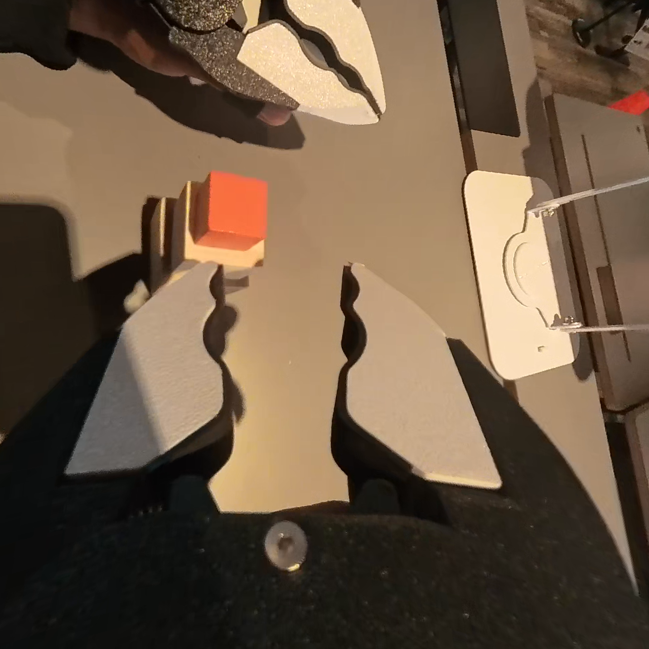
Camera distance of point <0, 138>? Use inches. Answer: 7.1 inches
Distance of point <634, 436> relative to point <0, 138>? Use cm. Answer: 183.9 centimetres
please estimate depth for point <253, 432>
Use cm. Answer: 26.2 centimetres
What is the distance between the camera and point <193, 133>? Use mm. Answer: 243 millimetres
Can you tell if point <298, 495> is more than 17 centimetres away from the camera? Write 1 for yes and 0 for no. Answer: 1
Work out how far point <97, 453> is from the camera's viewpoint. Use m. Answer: 0.061 metres
